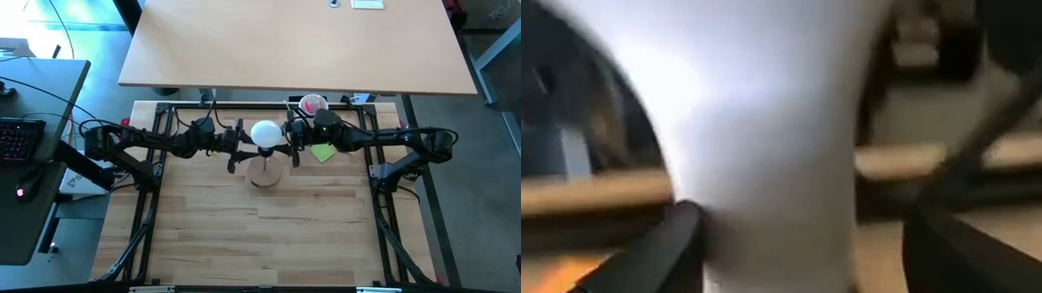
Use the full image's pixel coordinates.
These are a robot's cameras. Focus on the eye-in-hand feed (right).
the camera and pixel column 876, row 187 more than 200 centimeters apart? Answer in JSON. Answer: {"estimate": false}
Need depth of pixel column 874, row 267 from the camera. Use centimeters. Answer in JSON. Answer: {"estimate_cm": 53.1}
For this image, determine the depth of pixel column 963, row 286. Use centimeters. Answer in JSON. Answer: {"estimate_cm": 8.4}
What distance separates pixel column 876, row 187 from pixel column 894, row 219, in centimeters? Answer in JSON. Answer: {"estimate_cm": 4.1}
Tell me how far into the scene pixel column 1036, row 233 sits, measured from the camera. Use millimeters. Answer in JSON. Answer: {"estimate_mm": 568}
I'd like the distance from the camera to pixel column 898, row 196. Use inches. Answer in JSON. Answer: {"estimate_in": 24.2}
